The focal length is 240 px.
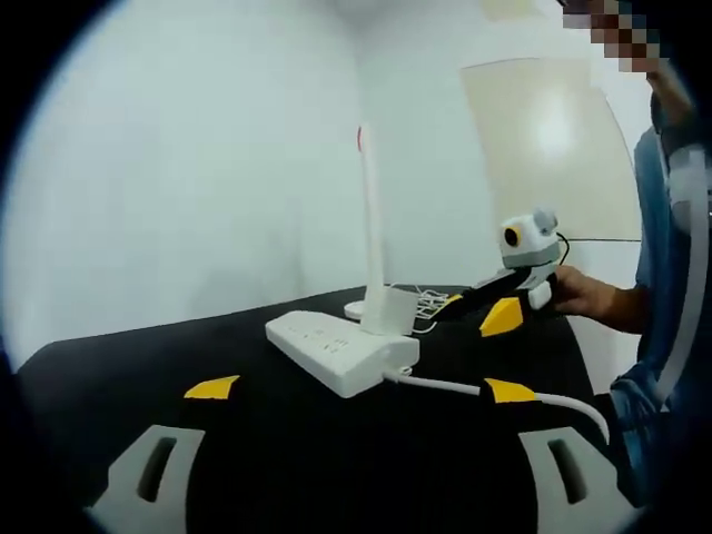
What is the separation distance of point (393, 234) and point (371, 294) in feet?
2.29

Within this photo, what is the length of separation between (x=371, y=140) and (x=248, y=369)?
1.657 feet

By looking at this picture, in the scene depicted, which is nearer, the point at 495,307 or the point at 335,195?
the point at 495,307

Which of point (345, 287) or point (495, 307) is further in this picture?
point (345, 287)

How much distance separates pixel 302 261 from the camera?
0.71 metres

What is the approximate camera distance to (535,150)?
0.55m

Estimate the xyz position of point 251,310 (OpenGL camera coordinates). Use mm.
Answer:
(-287, -95, -548)

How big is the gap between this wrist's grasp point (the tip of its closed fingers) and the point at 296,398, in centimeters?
8.7

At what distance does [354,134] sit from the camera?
89.6 centimetres

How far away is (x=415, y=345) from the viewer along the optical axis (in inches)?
8.78

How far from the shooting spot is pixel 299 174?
0.70 meters

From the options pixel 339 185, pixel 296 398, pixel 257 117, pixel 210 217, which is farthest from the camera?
pixel 339 185

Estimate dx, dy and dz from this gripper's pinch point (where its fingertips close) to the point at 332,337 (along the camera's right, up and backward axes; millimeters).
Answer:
(-30, -13, -104)

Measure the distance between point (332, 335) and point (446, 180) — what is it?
0.72 metres

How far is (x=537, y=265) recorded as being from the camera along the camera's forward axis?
0.712 feet

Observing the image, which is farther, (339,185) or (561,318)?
(339,185)

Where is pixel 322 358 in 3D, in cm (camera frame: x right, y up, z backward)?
(-3.7, -7.4, -19.4)

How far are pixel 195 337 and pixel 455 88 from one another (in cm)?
111.1

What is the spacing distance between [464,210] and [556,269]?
582 millimetres

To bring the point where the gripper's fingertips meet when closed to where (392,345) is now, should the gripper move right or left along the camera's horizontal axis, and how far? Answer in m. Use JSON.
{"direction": "right", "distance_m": 0.027}

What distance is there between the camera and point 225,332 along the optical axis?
1.171 feet

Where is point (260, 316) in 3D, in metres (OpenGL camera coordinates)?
(-0.228, -0.094, -0.479)

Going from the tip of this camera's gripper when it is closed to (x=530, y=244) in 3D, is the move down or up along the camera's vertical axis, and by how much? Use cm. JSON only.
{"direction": "up", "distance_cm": 8.4}

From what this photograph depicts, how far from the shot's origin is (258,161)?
0.58m

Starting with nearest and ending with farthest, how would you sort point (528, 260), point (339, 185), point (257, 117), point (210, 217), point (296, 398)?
1. point (296, 398)
2. point (528, 260)
3. point (210, 217)
4. point (257, 117)
5. point (339, 185)

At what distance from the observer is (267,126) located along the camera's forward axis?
587mm

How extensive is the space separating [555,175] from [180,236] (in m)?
1.08
